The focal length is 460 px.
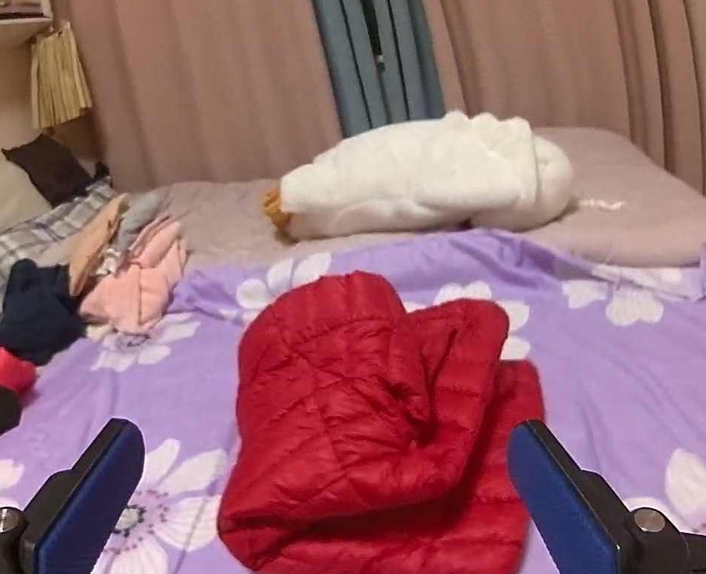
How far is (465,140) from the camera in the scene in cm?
78.3

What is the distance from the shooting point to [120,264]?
864 millimetres

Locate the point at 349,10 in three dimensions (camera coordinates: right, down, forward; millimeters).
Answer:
(-2, -896, 1310)

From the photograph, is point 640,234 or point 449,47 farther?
point 449,47

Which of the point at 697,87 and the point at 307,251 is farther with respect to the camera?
the point at 697,87

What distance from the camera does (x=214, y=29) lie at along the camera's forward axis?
56.32 inches

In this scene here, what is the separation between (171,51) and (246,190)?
0.66 m

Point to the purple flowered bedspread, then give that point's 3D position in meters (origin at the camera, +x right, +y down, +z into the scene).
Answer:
(668, 380), at (0.359, 0.103, 0.426)

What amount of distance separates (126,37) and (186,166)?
60.9 cm

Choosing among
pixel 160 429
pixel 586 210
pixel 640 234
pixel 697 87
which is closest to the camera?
pixel 160 429

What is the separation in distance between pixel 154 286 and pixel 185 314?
89 mm

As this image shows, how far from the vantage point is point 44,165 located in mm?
1379

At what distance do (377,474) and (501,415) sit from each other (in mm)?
165

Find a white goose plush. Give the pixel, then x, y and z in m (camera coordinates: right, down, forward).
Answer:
(421, 185), at (0.120, -0.175, 0.780)

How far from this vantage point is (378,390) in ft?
1.05

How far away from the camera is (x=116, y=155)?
168.7 centimetres

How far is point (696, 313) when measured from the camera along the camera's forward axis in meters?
0.51

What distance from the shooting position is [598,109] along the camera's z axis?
50.33 inches

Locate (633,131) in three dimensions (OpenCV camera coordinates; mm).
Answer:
(964, -530, 1304)
